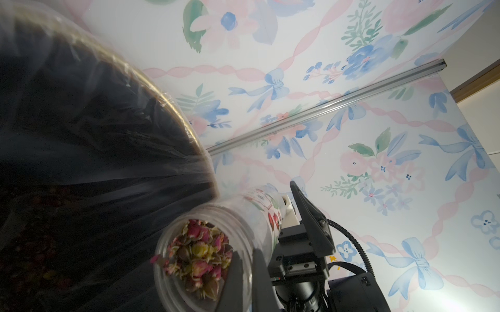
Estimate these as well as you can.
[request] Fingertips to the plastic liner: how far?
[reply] 18.4 cm
